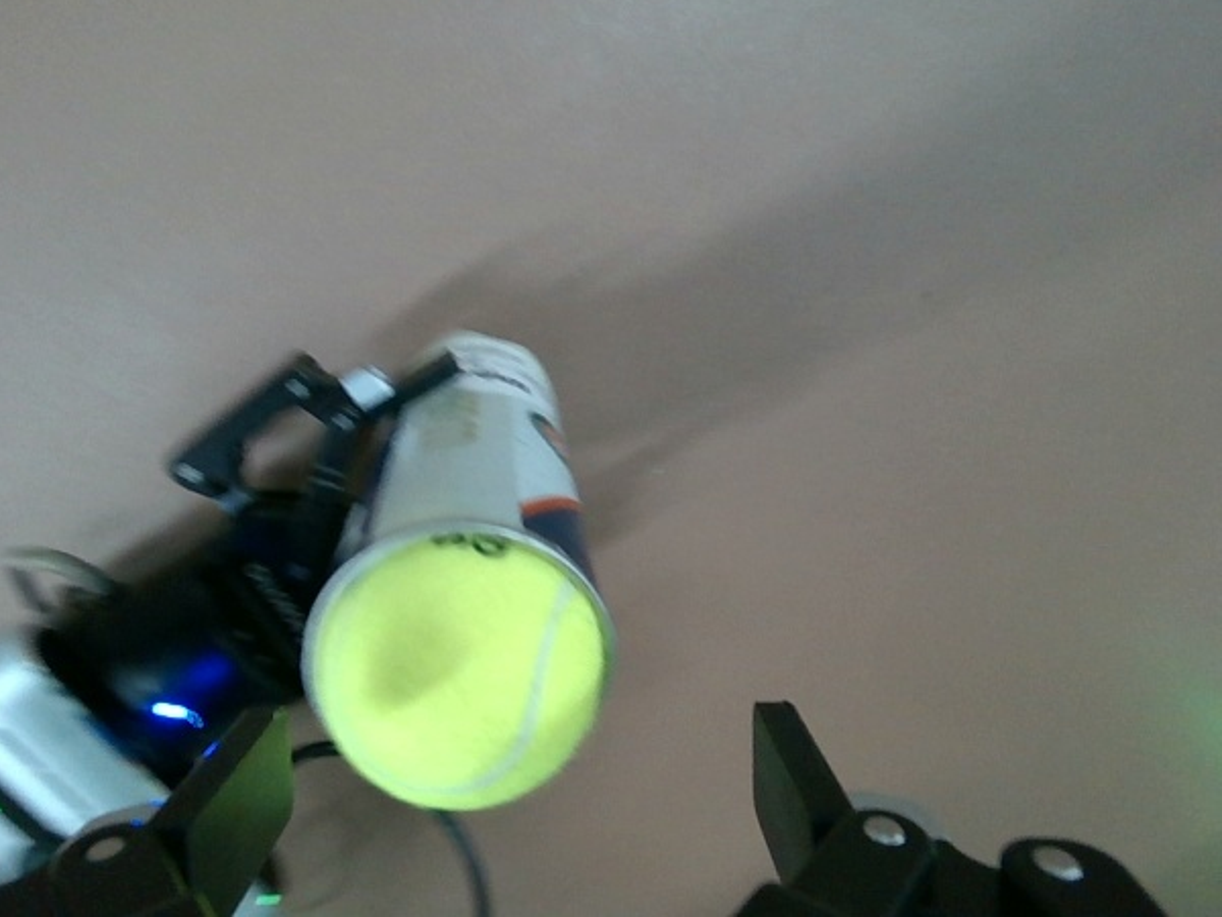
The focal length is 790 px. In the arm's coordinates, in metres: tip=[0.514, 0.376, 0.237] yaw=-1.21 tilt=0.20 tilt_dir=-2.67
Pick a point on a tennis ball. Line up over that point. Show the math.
Tennis ball: at (459, 646)
Going straight down, the gripper lands at: (525, 662)
Gap right in the image ≈ -0.015 m
Gap up in the image ≈ 0.005 m
Image right, in the arm's axes = (cos(yaw), sin(yaw)) = (cos(-1.21), sin(-1.21)) = (0.353, -0.936)
Image up, in the arm's axes = (-sin(yaw), cos(yaw)) = (0.936, 0.353)
Move = gap right × image right + gap up × image up = -0.015 × (0.353, -0.936) + 0.005 × (0.936, 0.353) = (-0.001, 0.016) m
New position = tip + move = (0.514, 0.376) + (-0.001, 0.016) = (0.513, 0.392) m
Length of the move = √((-0.001)² + 0.016²) = 0.016 m
Lined up before moving (within 0.02 m)? 0.016 < 0.02, so yes
